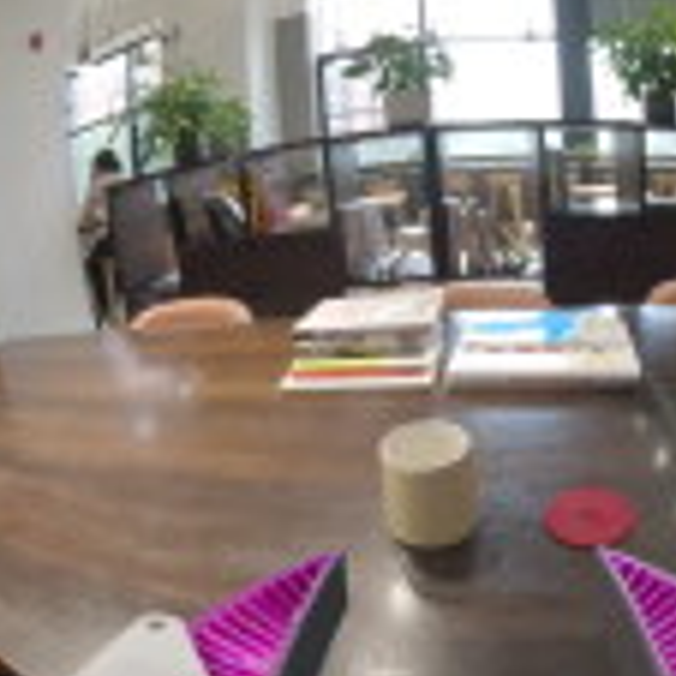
pale cup position in the image: (427,487)
the point at (613,98) distance from lens (cm): 497.5
true distance the point at (212,421) to the dark wooden table at (152,463) (cm): 12.4
